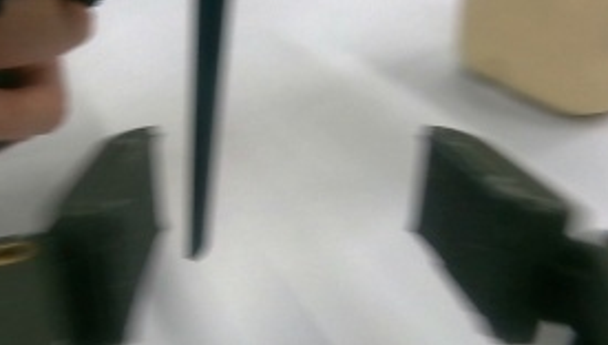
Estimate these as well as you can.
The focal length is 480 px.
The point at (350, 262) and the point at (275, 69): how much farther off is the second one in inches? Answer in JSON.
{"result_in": 4.1}
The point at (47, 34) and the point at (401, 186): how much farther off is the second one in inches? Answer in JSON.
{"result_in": 3.0}
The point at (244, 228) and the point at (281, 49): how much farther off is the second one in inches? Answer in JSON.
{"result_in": 4.1}
